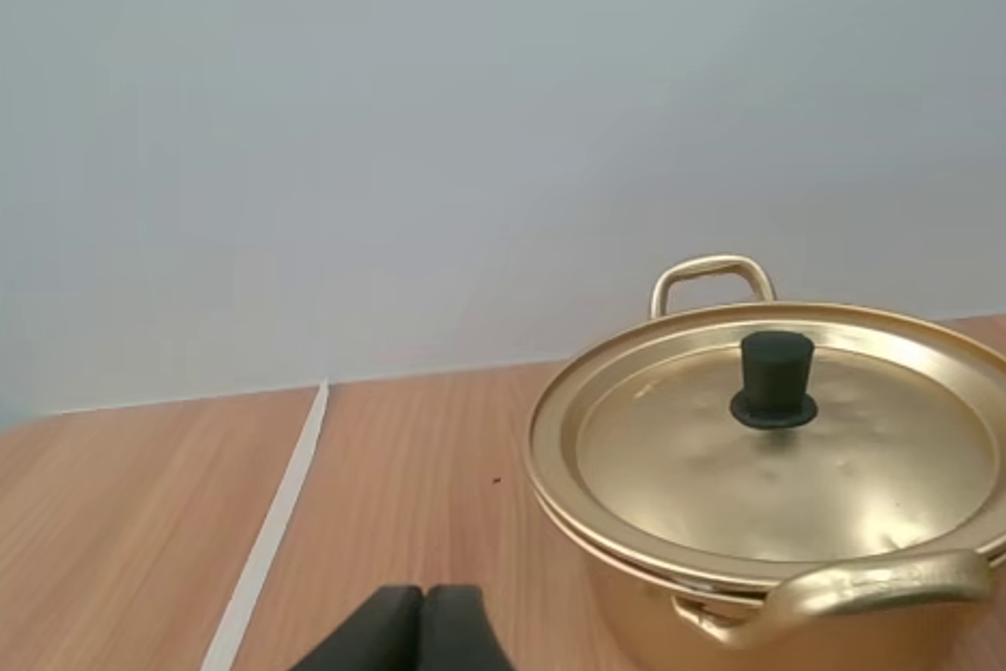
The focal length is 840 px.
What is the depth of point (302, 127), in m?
0.429
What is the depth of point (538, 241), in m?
0.462
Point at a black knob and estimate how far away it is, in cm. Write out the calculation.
Pixel: (774, 401)
Edge pixels: (773, 332), (773, 426)
Span in the image = 426 - 332 = 94 px
Physical span ≈ 3.0 cm
Distance = focal length × physical span / span in the image = 840 × 3.0 / 94 = 26.8 cm
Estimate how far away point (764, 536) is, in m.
0.236
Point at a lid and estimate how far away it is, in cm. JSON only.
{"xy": [731, 452], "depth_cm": 26.4}
